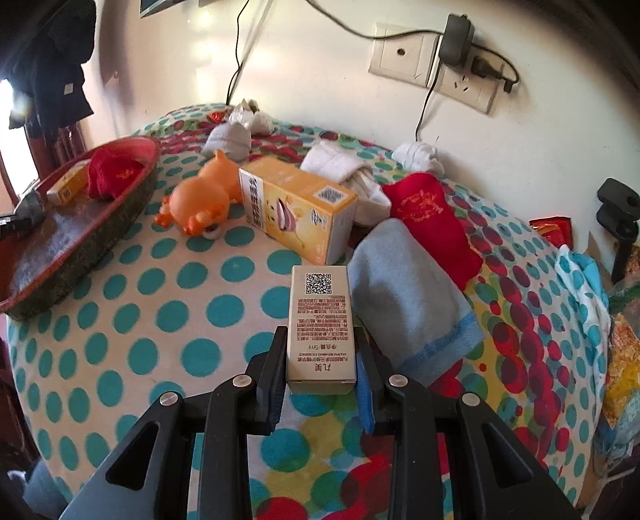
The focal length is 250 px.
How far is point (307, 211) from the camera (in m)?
0.146
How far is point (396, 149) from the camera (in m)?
0.298
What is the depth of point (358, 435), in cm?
10.7
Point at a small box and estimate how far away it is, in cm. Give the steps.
Pixel: (321, 326)
Edge pixels: (288, 328), (353, 327)
Span in pixels = √((353 − 288)² + (328 − 327)²) = 65 px
Physical span ≈ 2.9 cm
Distance from the camera = focal length × physical span ÷ span in pixels = 250 × 2.9 ÷ 65 = 11.2 cm
